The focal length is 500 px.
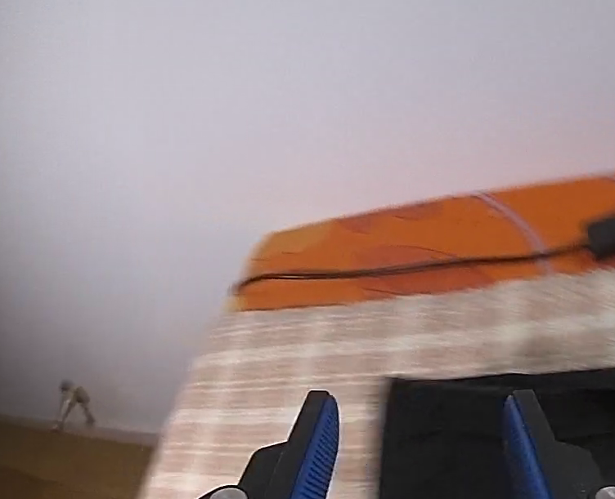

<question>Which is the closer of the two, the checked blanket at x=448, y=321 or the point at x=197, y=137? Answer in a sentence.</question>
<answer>Looking at the checked blanket at x=448, y=321 and the point at x=197, y=137, what sits nearer the lens is the checked blanket at x=448, y=321.</answer>
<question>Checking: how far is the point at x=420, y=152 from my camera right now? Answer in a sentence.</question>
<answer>In this image, the depth of the point at x=420, y=152 is roughly 0.282 m.</answer>
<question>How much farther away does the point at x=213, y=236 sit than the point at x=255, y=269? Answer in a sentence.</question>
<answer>In this image, the point at x=213, y=236 is behind the point at x=255, y=269 by roughly 0.064 m.</answer>
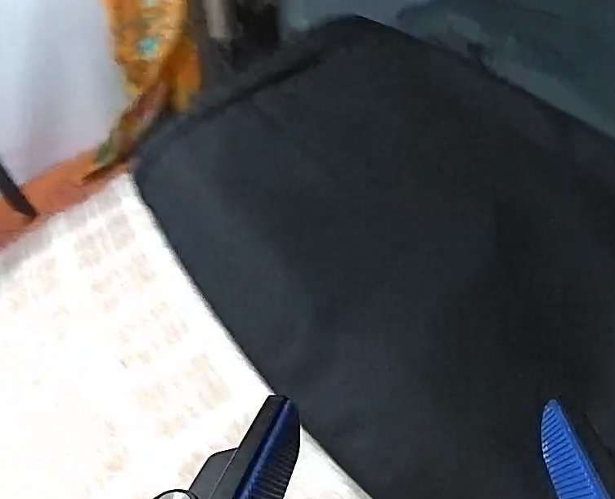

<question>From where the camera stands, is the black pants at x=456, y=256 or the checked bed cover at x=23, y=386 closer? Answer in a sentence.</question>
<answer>Comparing how far the black pants at x=456, y=256 and the checked bed cover at x=23, y=386 are from the camera, the nearer is the black pants.</answer>
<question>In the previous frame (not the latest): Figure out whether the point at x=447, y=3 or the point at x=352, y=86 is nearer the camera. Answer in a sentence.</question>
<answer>When the point at x=352, y=86 and the point at x=447, y=3 are compared by distance to the camera, the closer is the point at x=447, y=3.</answer>
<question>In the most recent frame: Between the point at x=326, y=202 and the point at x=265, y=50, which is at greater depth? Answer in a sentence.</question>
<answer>Given the point at x=326, y=202 and the point at x=265, y=50, the farther one from the lens is the point at x=265, y=50.</answer>
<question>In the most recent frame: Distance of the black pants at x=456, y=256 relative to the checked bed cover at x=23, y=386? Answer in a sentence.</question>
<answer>Going straight from the checked bed cover at x=23, y=386 to the black pants at x=456, y=256 covers 0.191 m.</answer>
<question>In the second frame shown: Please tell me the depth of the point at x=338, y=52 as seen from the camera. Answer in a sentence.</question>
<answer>The camera is separated from the point at x=338, y=52 by 0.229 m.</answer>
